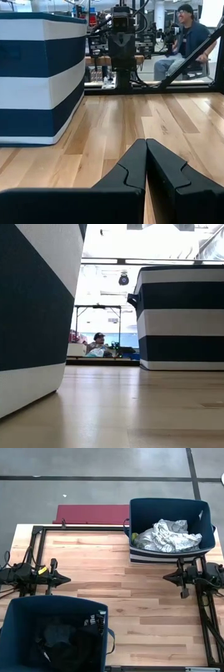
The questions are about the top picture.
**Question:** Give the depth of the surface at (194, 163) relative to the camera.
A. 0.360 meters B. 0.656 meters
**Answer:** A

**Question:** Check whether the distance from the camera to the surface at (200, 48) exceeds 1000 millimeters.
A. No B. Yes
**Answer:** A

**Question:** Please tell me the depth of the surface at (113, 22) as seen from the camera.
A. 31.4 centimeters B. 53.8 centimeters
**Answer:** B

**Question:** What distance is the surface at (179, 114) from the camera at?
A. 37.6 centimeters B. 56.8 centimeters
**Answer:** B

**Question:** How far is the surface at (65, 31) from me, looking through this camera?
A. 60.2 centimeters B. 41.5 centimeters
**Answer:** B

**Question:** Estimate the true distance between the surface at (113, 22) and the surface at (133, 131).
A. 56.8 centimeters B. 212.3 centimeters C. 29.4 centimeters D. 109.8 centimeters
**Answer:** C

